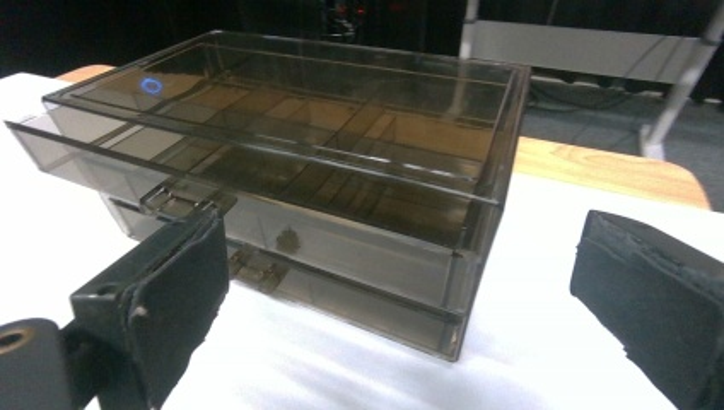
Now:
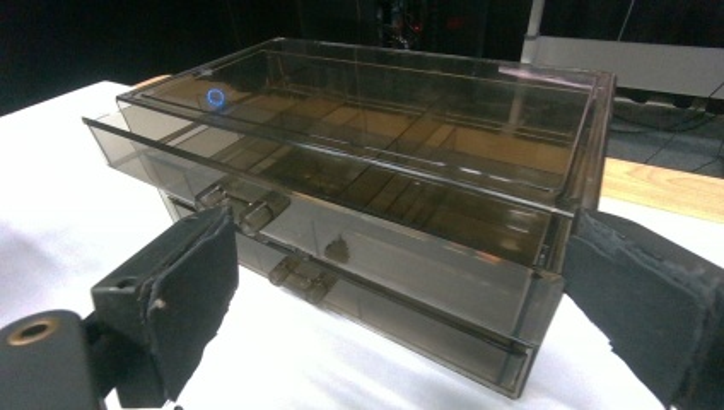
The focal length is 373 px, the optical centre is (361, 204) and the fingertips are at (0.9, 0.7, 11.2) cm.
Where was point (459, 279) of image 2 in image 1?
[398, 263]
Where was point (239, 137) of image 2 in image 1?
[180, 137]
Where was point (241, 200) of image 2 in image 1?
[187, 200]
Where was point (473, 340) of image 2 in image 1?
[415, 315]
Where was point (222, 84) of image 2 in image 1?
[158, 80]
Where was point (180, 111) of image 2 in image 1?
[113, 112]
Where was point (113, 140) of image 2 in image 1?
[42, 144]
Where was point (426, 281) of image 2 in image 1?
[370, 265]
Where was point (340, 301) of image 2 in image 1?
[293, 289]
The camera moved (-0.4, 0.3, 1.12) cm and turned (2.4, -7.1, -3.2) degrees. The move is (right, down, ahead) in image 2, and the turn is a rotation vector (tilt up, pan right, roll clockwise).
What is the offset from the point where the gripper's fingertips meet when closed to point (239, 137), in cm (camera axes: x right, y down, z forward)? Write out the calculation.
Same point in image 1: (180, 137)
Lens distortion: small
Corrected for the turn = (180, 137) rotated by (-2.4, 7.1, 3.2) degrees = (238, 148)
Parallax in y = 148 - 137 = 11 px
Pixels from centre = 148 - 204 = -56 px
Depth = (focal length * move down - pixels from centre * move ahead) / parallax = (373 * 0.3 - (-56) * 1.12) / 11 = (111.9 - (-62.72)) / 11 = 174.62 / 11 = 15.9 cm
Right of the camera = (x - centre x) * depth / focal length = (239 - 361) * 15.9 / 373 = -5.2 cm
Down from the camera = (y - centre y) * depth / focal length = (137 - 204) * 15.9 / 373 = -2.9 cm
Offset = (right, down, depth) - fingertips = (-5.2, -2.9, 15.9) - (0.9, 0.7, 11.2) = (-6.1, -3.6, 4.7) cm
Would the fingertips close on that exact spot? no
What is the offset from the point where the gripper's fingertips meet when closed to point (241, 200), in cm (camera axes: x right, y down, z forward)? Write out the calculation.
Same point in image 1: (187, 200)
Lens distortion: small
Corrected for the turn = (187, 200) rotated by (-2.4, 7.1, 3.2) degrees = (240, 207)
Parallax in y = 207 - 200 = 7 px, too small to triangulate
Depth by eye ~ 15.1 cm
Right of the camera = (x - centre x) * depth / focal length = (241 - 361) * 15.1 / 373 = -4.9 cm
Down from the camera = (y - centre y) * depth / focal length = (200 - 204) * 15.1 / 373 = -0.2 cm
Offset = (right, down, depth) - fingertips = (-4.9, -0.2, 15.1) - (0.9, 0.7, 11.2) = (-5.8, -0.9, 3.9) cm
Would the fingertips close on that exact spot? no
